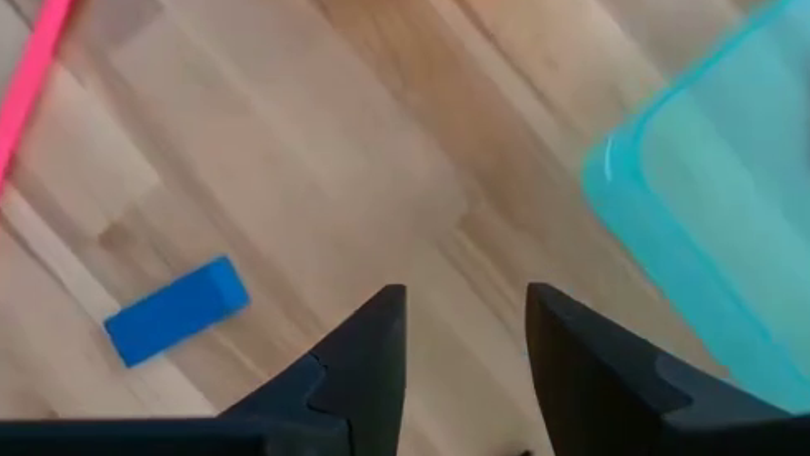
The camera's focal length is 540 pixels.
The gap from the gripper tips to the small blue rectangular eraser block at x=176, y=313 is around 0.137 m.
